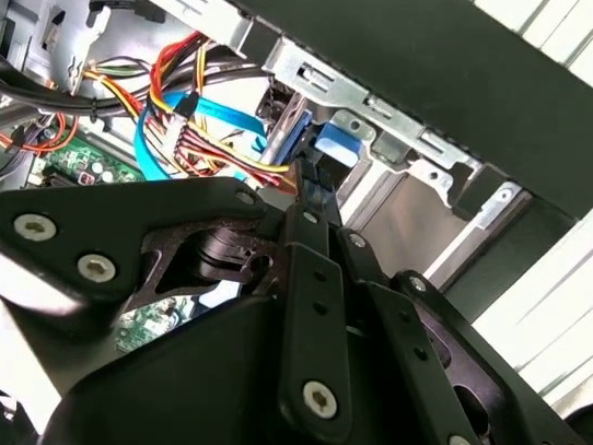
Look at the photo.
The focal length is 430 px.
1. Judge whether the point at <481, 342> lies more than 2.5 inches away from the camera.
yes
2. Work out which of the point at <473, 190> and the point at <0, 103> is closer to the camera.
the point at <473, 190>
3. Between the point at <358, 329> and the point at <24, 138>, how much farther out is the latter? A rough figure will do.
7 inches
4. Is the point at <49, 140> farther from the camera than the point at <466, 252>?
yes
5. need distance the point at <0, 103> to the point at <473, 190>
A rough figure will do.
10 inches
